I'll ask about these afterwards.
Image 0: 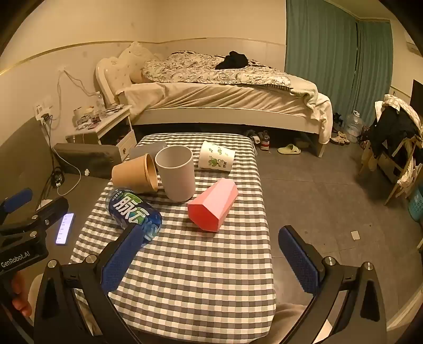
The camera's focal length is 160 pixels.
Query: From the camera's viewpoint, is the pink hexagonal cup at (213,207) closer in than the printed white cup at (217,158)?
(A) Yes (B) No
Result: (A)
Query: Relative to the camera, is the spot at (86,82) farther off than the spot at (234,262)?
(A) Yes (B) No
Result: (A)
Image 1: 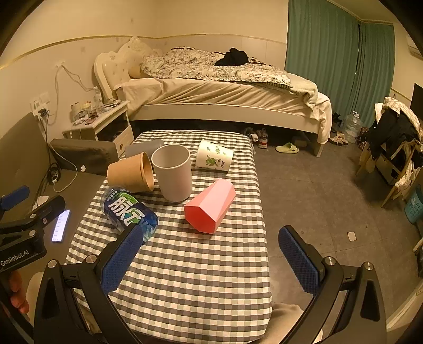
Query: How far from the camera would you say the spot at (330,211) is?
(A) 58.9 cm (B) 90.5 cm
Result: (B)
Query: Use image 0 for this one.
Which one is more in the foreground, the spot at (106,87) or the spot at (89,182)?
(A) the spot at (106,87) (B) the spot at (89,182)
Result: (B)
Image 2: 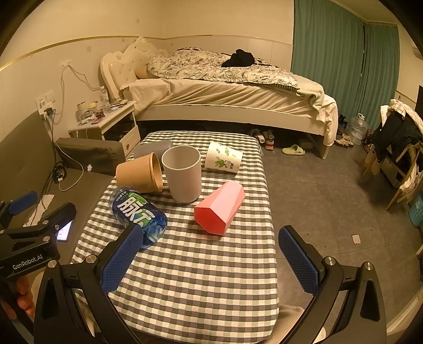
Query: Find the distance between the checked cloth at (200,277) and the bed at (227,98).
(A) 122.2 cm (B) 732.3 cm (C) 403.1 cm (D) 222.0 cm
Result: (A)
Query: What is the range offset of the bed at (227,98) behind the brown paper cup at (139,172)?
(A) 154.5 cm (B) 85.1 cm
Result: (B)
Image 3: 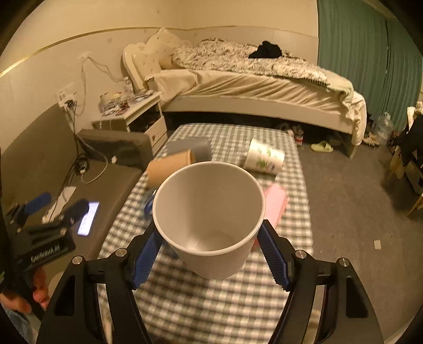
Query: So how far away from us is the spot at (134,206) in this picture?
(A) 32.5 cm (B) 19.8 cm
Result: (A)
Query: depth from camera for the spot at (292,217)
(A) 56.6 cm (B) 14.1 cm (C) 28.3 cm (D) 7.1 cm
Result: (C)
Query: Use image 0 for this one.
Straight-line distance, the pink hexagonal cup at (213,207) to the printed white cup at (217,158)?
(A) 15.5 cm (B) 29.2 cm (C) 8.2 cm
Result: (A)
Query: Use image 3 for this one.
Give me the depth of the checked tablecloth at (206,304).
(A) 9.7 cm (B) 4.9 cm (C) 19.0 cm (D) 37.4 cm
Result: (C)
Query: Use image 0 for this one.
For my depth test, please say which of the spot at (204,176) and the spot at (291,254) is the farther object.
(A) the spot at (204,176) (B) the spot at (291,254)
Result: (A)
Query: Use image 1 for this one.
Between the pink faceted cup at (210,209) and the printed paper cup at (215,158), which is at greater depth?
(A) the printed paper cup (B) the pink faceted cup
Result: (A)
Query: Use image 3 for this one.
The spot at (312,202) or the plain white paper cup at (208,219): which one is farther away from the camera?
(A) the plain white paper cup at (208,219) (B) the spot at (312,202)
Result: (B)
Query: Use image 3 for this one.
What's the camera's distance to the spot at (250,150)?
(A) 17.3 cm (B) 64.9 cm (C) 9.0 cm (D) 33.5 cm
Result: (D)
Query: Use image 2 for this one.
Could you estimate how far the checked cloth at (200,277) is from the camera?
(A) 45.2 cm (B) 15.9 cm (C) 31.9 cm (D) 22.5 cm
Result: (D)
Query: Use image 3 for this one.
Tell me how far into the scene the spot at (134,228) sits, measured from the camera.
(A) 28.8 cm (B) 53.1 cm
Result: (A)
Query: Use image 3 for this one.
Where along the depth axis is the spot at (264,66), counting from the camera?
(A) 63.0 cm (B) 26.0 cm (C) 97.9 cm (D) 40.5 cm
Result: (C)
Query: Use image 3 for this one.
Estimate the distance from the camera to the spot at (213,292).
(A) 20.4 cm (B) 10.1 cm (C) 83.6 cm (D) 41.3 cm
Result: (A)
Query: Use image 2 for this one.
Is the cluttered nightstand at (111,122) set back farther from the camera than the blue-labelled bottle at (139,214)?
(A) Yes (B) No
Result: (A)
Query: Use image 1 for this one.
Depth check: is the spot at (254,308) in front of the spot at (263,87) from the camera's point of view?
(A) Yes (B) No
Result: (A)
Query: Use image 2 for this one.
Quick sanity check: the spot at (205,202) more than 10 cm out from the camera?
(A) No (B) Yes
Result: (B)
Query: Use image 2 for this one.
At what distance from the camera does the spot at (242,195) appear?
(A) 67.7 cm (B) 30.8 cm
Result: (B)
